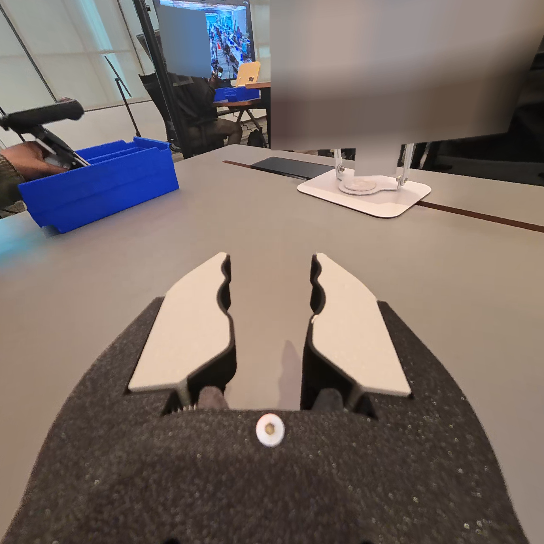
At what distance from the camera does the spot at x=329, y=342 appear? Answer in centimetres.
7.4 cm

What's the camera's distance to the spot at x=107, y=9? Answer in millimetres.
3530 mm

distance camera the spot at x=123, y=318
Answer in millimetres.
272 mm

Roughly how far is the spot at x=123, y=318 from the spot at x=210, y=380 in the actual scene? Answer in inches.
10.2 in

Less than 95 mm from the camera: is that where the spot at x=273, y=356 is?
No

